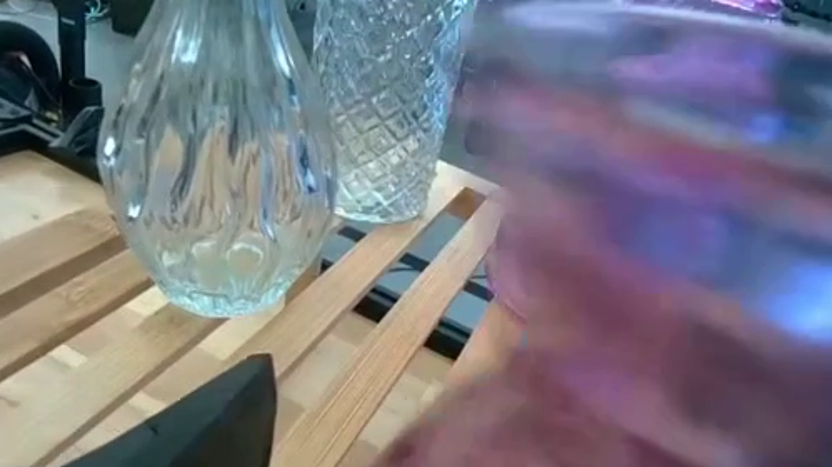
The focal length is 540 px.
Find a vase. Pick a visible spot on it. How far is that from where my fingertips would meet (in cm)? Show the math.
Where the fingertips would meet: at (471, 389), depth ≈ 10.9 cm
Vase: at (214, 142), depth ≈ 12.2 cm
Ahead = object depth - fingertip depth = 12.2 - 10.9 = 1.3 cm
Right of the fingertips ≈ -5.7 cm
Down from the fingertips ≈ -5.3 cm
Straight-line distance = √(ahead² + right² + down²) = √(1.3² + (-5.7)² + (-5.3)²) = 7.9 cm
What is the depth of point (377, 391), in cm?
15.2
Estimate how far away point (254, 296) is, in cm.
15.2
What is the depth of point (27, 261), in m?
0.161
